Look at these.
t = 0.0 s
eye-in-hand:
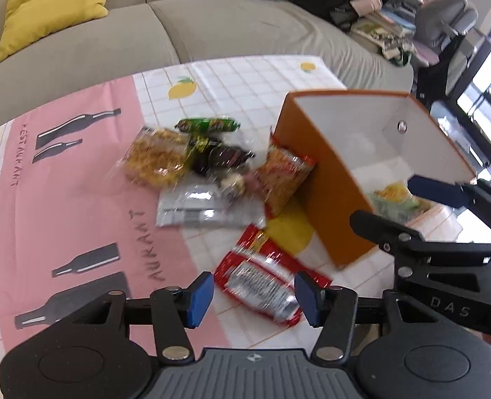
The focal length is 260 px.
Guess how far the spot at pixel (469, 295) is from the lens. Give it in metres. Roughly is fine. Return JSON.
{"answer_m": 0.07}

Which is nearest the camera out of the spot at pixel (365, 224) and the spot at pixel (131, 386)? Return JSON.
{"answer": "spot at pixel (131, 386)"}

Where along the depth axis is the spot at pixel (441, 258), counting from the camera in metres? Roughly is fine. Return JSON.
{"answer_m": 0.10}

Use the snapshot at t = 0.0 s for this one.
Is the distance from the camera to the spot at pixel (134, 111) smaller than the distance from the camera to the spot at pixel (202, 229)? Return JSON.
{"answer": false}

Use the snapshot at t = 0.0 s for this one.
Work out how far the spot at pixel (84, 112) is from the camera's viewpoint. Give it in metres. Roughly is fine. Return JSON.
{"answer_m": 0.41}

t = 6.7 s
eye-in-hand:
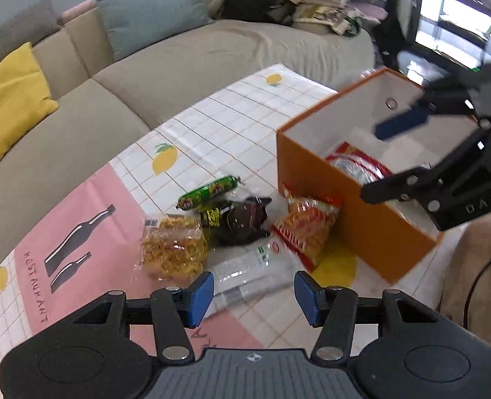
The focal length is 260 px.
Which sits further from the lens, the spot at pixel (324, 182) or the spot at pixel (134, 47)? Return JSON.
{"answer": "spot at pixel (134, 47)"}

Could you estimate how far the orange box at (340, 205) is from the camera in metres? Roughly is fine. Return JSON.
{"answer_m": 0.27}

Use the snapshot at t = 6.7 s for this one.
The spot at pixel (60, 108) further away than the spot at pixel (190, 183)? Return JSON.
{"answer": true}

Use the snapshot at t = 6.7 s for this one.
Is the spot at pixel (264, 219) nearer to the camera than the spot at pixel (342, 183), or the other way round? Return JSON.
{"answer": "spot at pixel (342, 183)"}

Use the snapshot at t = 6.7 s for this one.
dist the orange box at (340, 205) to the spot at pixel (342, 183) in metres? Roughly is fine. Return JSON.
{"answer_m": 0.03}

